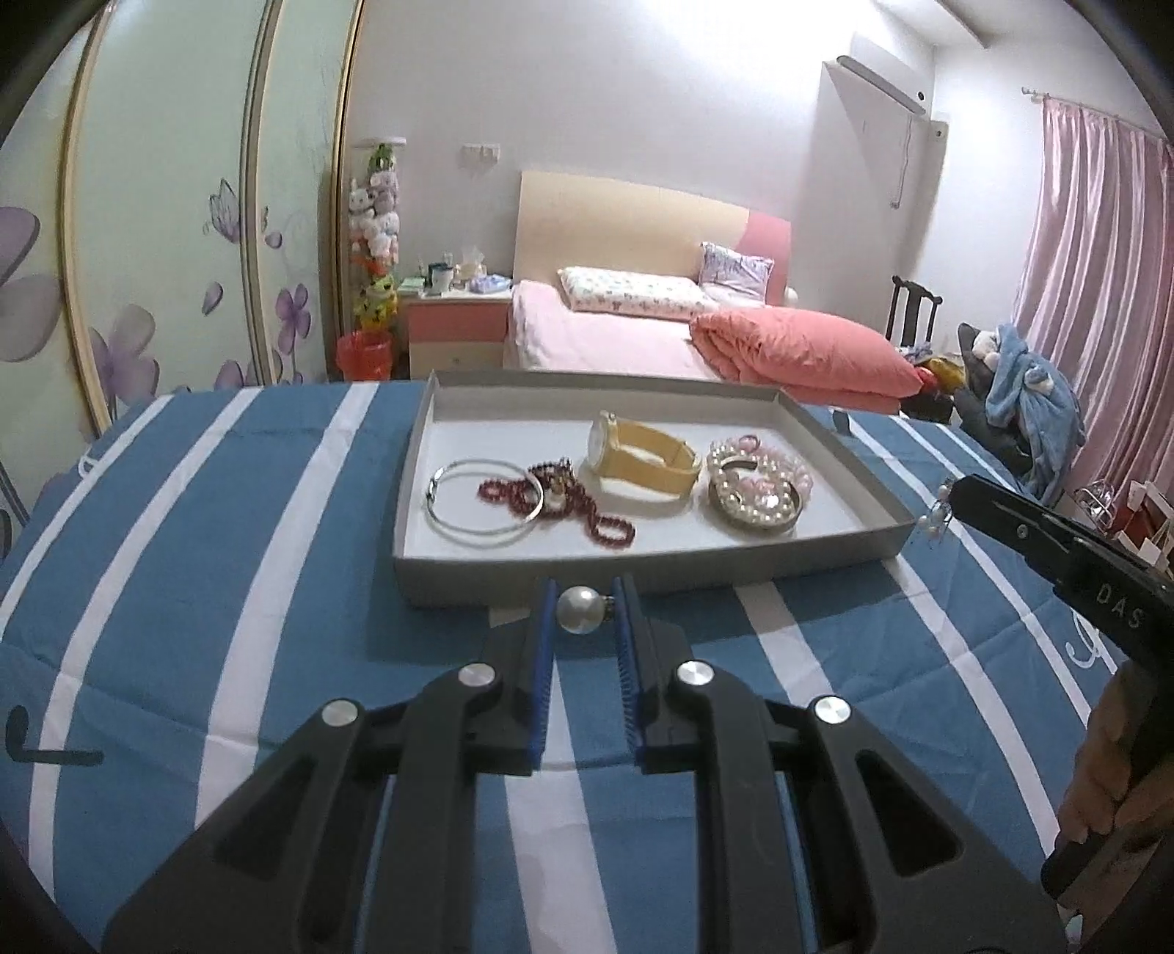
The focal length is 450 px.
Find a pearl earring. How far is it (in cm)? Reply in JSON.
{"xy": [580, 610], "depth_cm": 11.9}
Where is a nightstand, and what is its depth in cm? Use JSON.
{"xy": [452, 327], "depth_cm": 181.6}
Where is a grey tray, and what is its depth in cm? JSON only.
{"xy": [661, 577], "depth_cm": 21.5}
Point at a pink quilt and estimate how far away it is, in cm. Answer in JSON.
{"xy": [800, 353], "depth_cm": 115.6}
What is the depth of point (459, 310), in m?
1.776
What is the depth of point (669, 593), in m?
0.230
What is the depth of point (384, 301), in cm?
177.1
